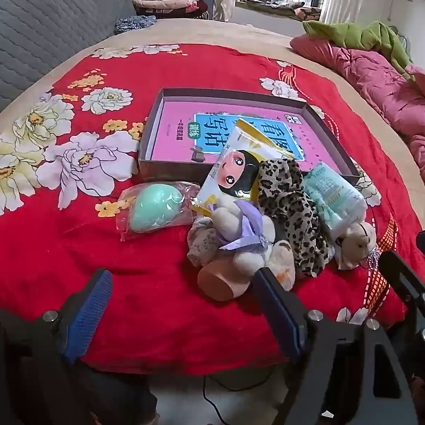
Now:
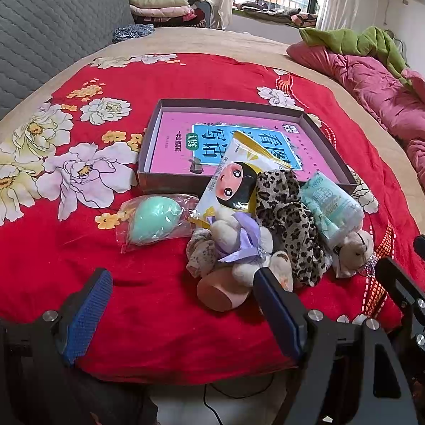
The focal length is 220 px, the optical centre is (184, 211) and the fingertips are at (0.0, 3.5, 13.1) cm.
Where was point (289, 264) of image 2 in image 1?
[292, 254]
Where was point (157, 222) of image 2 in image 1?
[157, 209]
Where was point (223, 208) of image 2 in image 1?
[225, 196]
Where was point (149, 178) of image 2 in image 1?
[150, 166]
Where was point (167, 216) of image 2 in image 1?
[168, 203]
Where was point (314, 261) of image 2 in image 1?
[316, 251]
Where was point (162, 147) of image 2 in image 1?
[163, 135]
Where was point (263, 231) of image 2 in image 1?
[265, 220]
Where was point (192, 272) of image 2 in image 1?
[192, 260]
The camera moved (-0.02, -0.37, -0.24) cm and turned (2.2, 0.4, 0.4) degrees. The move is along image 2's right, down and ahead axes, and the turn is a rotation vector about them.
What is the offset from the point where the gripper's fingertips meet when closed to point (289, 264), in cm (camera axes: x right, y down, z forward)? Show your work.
In image 1: (292, 254)
Lens distortion: too large to triangulate
Depth ≈ 16.9 cm
Right of the camera ≈ 9.0 cm
Down from the camera ≈ 4.5 cm
Offset = (right, down, depth) - fingertips = (9.0, 4.5, 16.9) - (0.0, 3.5, 13.1) = (9.0, 1.0, 3.8) cm
Between the fingers? no
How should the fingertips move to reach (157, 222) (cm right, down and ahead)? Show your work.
In image 1: (157, 209)
Lens distortion: small
Corrected for the turn = (157, 209) rotated by (-2.2, -0.4, -0.4) degrees = (155, 218)
Disparity in y = 218 - 222 = -4 px, too small to triangulate
Depth ≈ 20.4 cm
Right of the camera = (x - centre x) × depth / focal length = (157 - 184) × 20.4 / 220 = -2.5 cm
Down from the camera = (y - centre y) × depth / focal length = (222 - 211) × 20.4 / 220 = 1.0 cm
Offset = (right, down, depth) - fingertips = (-2.5, 1.0, 20.4) - (0.0, 3.5, 13.1) = (-2.5, -2.5, 7.3) cm
Between the fingers? no
